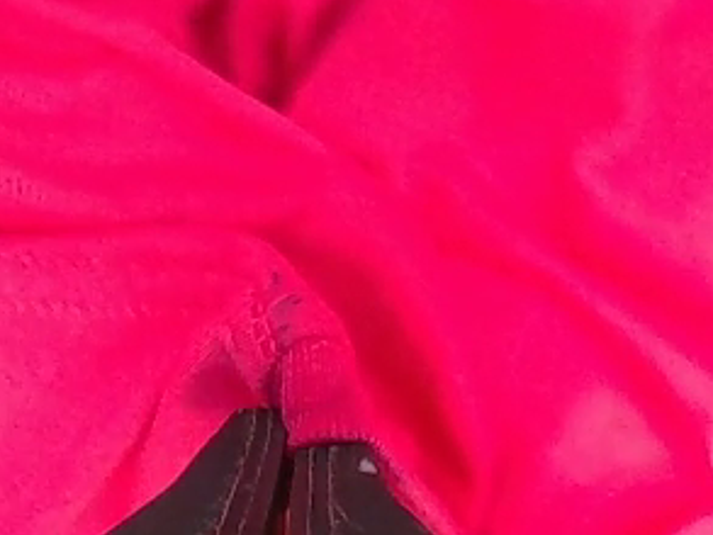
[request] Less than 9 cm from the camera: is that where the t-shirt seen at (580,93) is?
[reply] No
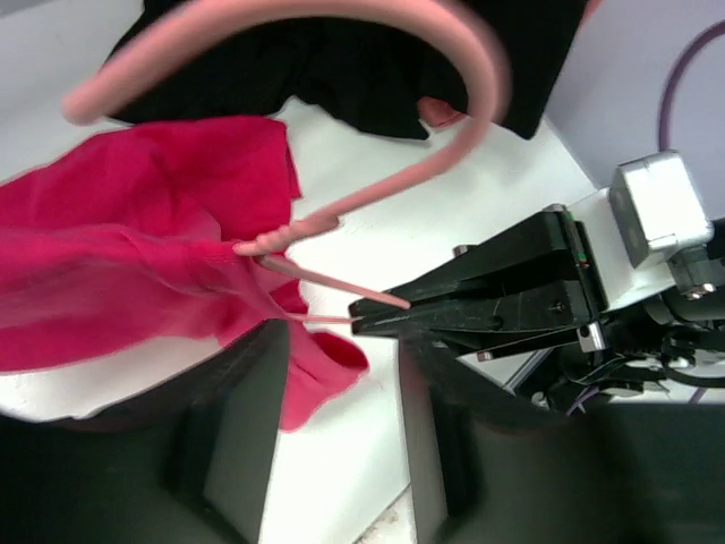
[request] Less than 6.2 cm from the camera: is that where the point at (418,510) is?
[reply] No
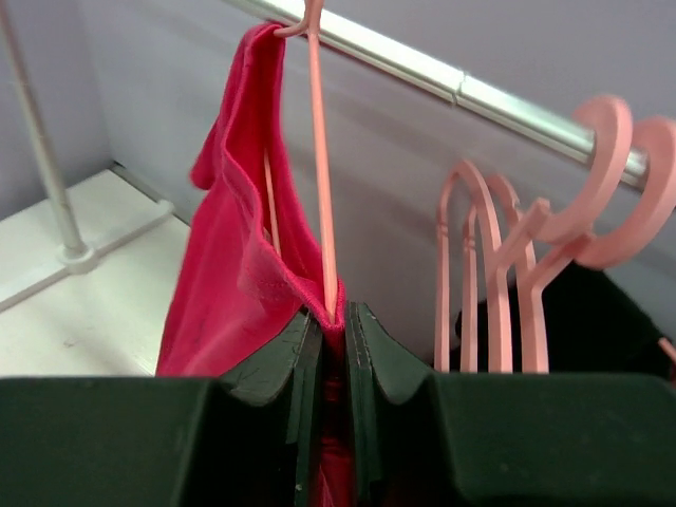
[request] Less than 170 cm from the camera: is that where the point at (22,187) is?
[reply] Yes
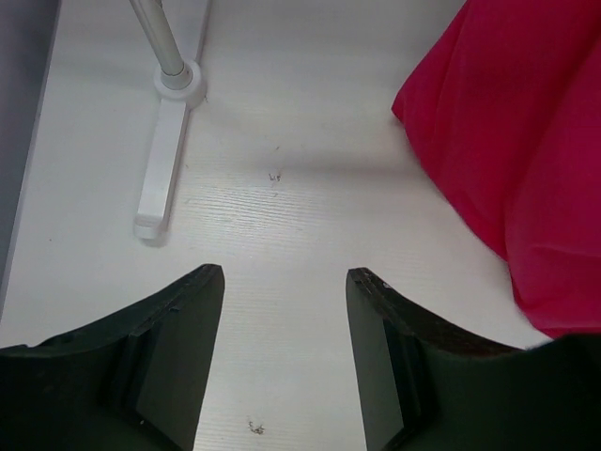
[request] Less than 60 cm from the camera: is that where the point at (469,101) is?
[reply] Yes
